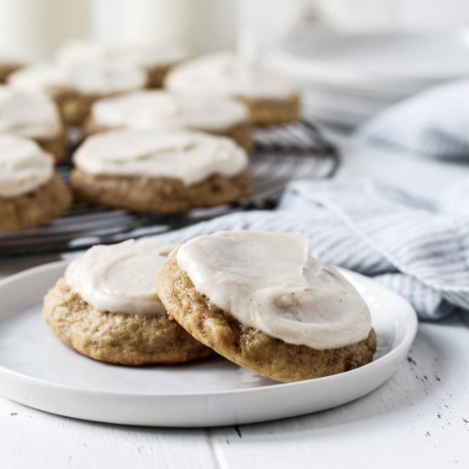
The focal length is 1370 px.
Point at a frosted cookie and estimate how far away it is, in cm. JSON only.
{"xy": [267, 304], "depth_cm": 41.7}
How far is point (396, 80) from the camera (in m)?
0.805
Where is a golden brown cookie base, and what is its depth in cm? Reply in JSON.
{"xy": [249, 338], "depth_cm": 41.6}
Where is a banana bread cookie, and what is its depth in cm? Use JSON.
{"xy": [160, 170], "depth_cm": 62.9}
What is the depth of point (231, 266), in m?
0.429
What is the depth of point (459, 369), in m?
0.458
